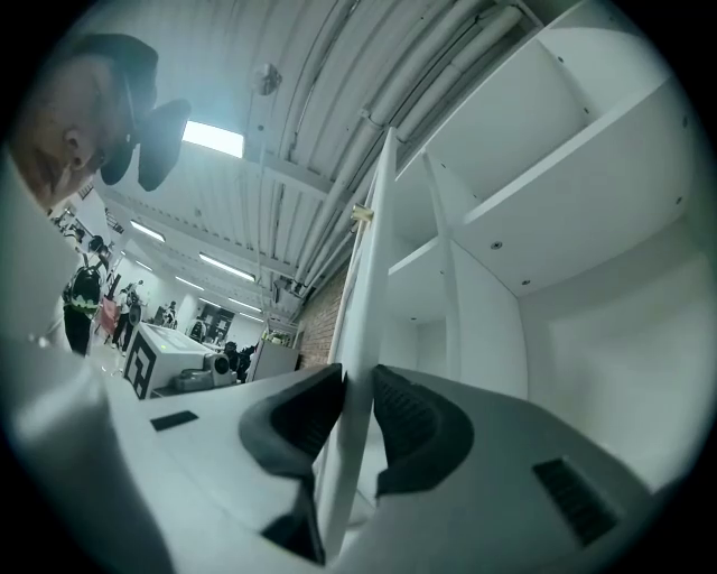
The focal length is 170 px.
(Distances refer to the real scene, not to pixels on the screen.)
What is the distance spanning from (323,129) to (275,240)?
5.861ft

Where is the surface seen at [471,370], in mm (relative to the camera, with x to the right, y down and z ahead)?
(105, 79, 128)

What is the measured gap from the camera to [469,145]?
0.28m

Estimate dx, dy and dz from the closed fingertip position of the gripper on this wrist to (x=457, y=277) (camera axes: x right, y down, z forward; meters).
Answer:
(0.107, -0.060, 0.047)

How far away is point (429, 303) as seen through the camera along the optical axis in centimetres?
32.8

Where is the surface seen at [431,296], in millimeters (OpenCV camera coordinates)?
(142, 22, 304)

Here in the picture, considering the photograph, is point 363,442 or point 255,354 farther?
point 255,354

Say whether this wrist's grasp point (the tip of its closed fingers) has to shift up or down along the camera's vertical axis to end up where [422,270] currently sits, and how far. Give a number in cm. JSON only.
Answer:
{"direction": "up", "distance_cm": 7.4}

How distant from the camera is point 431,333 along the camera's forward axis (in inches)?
16.19

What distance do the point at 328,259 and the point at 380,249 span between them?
1786 mm

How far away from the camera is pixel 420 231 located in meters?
0.53

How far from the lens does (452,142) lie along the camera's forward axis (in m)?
0.28

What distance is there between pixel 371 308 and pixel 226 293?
16.880 feet

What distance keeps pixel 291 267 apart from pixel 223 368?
309.1 centimetres

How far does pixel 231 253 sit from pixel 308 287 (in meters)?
1.58

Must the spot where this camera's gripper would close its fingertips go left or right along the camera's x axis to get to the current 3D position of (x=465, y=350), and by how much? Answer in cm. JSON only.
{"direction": "right", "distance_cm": 10.0}

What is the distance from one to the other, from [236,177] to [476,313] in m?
2.30

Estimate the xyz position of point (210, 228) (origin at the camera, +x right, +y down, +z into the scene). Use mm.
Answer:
(-2573, -994, 2316)

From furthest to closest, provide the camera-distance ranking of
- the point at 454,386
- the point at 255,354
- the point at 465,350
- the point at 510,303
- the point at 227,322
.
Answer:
the point at 227,322 > the point at 255,354 > the point at 510,303 > the point at 465,350 > the point at 454,386

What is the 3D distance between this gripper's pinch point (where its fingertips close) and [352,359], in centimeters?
0.5

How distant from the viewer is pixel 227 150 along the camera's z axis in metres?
0.85

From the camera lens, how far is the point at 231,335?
3814 millimetres

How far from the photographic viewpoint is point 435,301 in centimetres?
31.5

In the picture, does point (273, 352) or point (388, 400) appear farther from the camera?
point (273, 352)

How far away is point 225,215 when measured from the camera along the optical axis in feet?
6.62

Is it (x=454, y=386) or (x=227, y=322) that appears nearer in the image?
(x=454, y=386)

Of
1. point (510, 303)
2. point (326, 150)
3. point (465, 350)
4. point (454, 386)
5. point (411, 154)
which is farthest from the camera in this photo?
point (326, 150)
